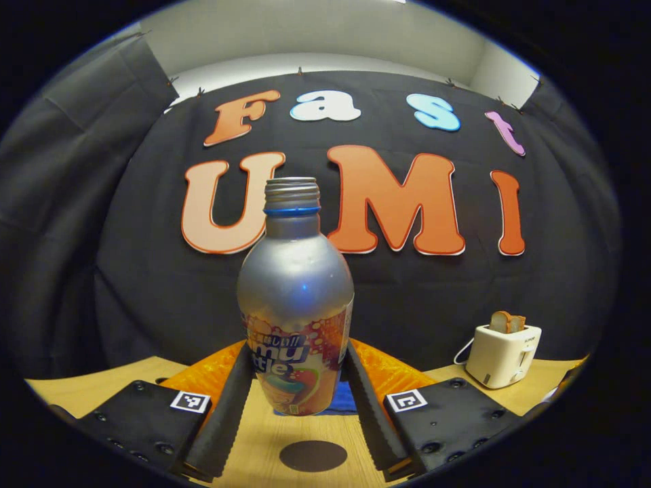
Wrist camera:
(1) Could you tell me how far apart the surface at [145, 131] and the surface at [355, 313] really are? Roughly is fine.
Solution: The surface at [145, 131] and the surface at [355, 313] sit about 1.13 m from each other.
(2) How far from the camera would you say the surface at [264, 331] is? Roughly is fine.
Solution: The scene depth at the surface at [264, 331] is 0.09 m.
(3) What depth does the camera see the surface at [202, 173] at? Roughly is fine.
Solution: The surface at [202, 173] is at a depth of 0.55 m.
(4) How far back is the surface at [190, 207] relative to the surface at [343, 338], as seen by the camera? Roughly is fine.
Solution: From the camera, the surface at [190, 207] is more distant than the surface at [343, 338] by 0.40 m.
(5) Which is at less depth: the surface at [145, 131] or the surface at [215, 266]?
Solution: Of the surface at [145, 131] and the surface at [215, 266], the one in front from the camera's view is the surface at [215, 266].
